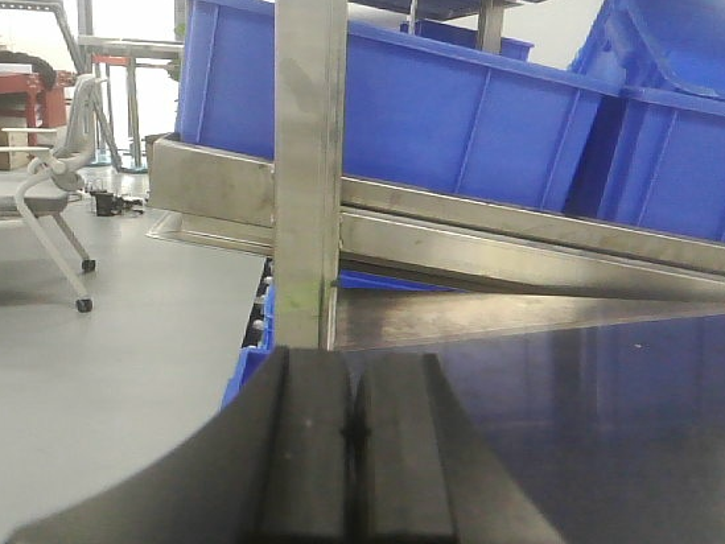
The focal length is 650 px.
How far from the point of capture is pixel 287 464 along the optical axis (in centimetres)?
8.5

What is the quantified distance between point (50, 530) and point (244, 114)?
65.4 centimetres

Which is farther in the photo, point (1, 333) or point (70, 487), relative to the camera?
point (1, 333)

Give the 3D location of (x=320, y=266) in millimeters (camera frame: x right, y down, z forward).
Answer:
(-41, -6, 632)

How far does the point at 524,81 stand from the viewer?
2.275ft

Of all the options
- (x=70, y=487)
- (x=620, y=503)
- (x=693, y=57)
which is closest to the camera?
(x=620, y=503)

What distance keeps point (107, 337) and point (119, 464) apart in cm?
68.8

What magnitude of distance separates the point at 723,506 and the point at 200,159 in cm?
50.7

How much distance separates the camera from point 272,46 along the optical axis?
66.3 centimetres

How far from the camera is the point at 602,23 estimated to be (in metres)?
0.853

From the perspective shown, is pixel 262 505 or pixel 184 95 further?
pixel 184 95

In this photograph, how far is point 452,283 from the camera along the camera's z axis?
0.665m

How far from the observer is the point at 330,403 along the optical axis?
0.327 ft

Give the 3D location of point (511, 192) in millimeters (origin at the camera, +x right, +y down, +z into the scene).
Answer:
(166, -89, 734)

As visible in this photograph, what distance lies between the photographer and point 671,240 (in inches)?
27.66

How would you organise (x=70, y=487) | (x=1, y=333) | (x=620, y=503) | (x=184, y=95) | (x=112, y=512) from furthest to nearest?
(x=1, y=333)
(x=70, y=487)
(x=184, y=95)
(x=620, y=503)
(x=112, y=512)

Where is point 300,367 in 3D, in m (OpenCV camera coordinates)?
(-0.010, 0.016, 0.109)

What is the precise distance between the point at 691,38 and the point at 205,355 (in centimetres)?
157.5

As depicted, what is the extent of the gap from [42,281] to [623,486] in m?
2.547

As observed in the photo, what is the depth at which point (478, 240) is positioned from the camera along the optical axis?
648 mm

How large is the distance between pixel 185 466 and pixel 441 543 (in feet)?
0.103

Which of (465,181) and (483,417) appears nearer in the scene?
(483,417)

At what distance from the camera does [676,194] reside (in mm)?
726
